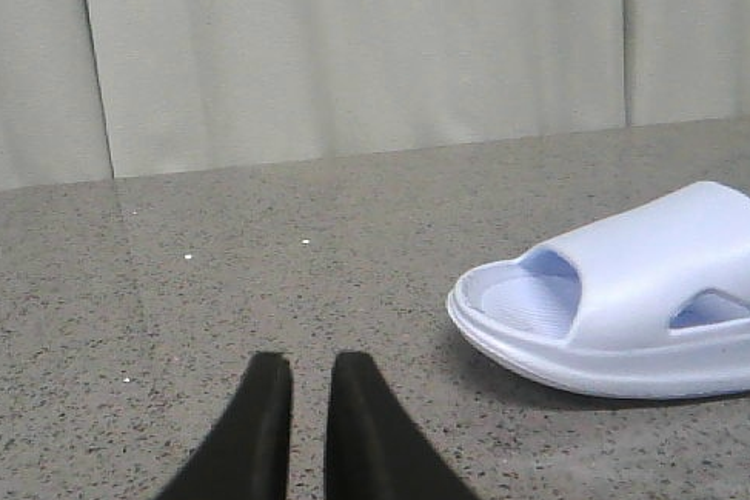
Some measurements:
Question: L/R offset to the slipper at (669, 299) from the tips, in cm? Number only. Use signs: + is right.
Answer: +13.2

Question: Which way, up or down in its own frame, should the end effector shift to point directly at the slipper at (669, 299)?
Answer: down

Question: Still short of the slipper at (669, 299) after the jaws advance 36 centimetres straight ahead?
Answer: no

